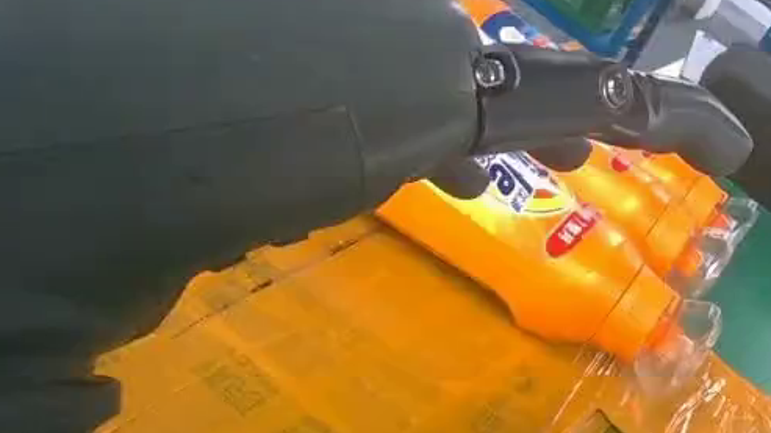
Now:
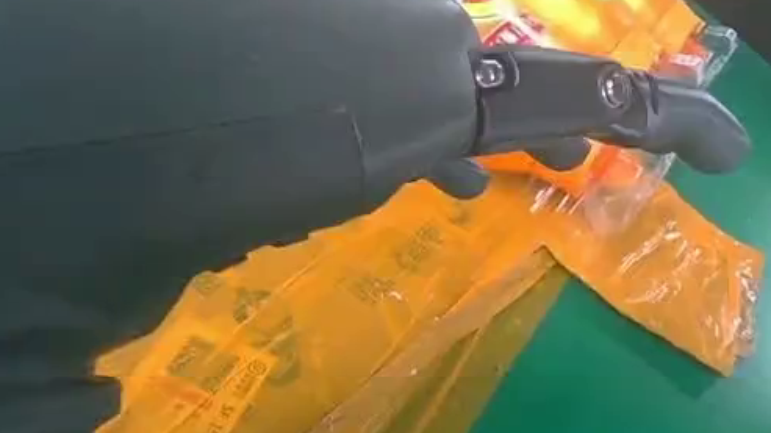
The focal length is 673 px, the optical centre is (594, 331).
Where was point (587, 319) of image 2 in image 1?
out of view
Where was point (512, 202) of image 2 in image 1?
[569, 367]
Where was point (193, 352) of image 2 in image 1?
out of view
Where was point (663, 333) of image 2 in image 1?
out of view
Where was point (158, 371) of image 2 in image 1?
out of view
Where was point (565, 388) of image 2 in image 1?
out of view
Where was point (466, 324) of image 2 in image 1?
out of view
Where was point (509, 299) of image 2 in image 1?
out of view
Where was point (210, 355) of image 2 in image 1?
out of view
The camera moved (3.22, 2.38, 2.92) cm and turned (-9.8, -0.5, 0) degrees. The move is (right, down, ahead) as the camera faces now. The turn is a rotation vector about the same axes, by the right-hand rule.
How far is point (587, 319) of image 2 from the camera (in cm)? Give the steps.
Match in image 1: out of view, so can't triangulate
Estimated depth ≈ 34.6 cm
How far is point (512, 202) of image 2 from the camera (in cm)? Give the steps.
Match in image 1: (569, 367)
Lens distortion: small
Corrected for the turn = (569, 367) rotated by (9.8, 0.5, 0) degrees = (575, 251)
Disparity in x = 575 − 512 = 63 px
Pixels from centre = 575 − 594 = -19 px
Depth = (focal length × move right − pixels from centre × move ahead) / disparity = (673 × 3.22 − (-19) × 2.92) / 63 = (2167.06 − (-55.48)) / 63 = 2222.54 / 63 = 35.3 cm
